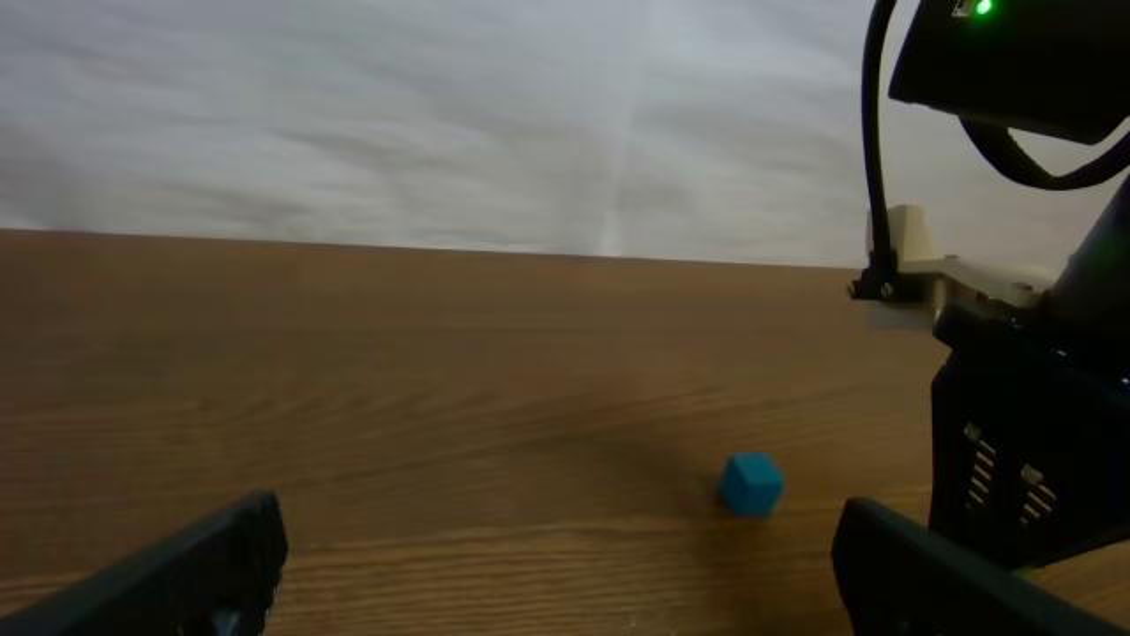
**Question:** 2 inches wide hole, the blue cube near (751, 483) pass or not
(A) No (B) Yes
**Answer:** (B)

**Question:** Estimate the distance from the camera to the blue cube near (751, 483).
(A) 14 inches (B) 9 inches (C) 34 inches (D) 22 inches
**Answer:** (A)

